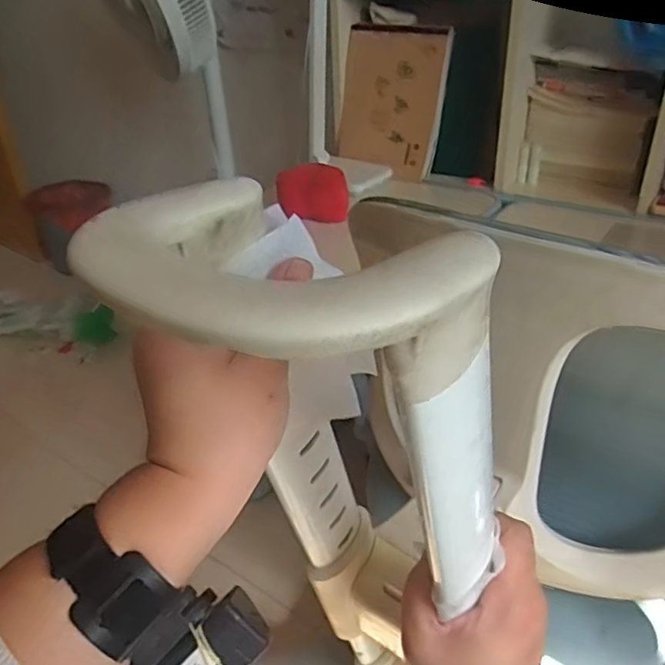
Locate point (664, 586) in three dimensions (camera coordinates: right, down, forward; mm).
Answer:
(298, 228, 534)

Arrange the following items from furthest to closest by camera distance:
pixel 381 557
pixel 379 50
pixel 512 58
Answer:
pixel 379 50
pixel 512 58
pixel 381 557

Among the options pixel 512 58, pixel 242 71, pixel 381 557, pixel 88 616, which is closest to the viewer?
pixel 88 616

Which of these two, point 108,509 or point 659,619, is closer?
point 108,509

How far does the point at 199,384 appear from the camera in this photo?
0.262 m

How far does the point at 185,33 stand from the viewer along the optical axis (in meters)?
1.060

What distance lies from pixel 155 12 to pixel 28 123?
1.682 metres

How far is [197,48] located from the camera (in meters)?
1.163

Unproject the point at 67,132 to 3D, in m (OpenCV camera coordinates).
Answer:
(-1.139, -0.858, 2.554)

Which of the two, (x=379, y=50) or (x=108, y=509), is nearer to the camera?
(x=108, y=509)

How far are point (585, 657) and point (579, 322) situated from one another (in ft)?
1.280

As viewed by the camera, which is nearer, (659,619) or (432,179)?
(659,619)

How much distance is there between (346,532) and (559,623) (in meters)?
0.291

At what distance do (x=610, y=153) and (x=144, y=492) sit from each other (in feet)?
3.268

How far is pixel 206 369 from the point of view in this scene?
26.2 centimetres

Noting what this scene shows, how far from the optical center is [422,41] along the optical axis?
3.404 ft

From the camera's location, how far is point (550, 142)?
40.81 inches

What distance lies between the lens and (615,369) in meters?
0.471

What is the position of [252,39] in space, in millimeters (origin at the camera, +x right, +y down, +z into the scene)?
(-208, -757, 1537)

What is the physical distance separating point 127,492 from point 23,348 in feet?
5.327

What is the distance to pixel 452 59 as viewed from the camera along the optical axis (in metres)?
1.066

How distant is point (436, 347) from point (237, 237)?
111 mm

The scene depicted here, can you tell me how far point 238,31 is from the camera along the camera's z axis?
1528 millimetres
